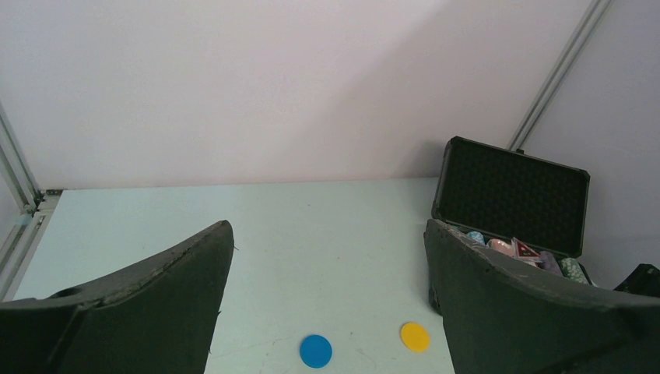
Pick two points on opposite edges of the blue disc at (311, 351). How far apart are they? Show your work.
True size ≈ 5.0 cm
Endpoints: (300, 351), (331, 351)
Size in the image = 331 - 300 = 31 px
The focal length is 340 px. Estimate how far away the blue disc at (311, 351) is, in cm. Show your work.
Distance from the camera = focal length · true size / size in the image = 340 · 5.0 / 31 = 54.8 cm
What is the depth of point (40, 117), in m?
0.59
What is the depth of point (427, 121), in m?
0.84
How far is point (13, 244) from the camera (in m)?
0.59
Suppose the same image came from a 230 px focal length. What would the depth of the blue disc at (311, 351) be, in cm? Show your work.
Distance from the camera = focal length · true size / size in the image = 230 · 5.0 / 31 = 37.1 cm
